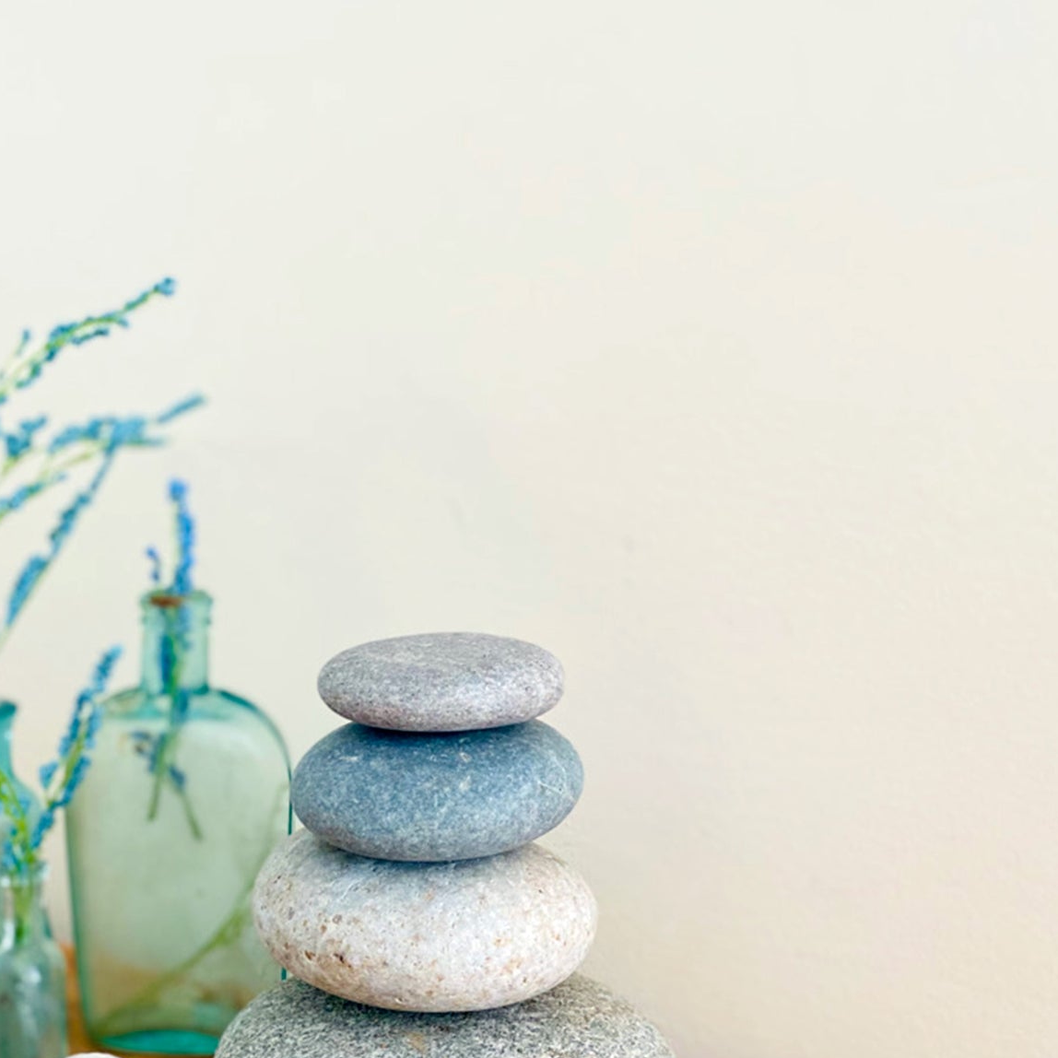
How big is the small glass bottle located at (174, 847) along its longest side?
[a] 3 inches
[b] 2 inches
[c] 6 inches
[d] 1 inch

c

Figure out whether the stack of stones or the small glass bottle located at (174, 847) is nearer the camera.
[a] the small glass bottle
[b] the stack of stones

b

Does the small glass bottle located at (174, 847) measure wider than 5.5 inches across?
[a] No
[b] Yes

a

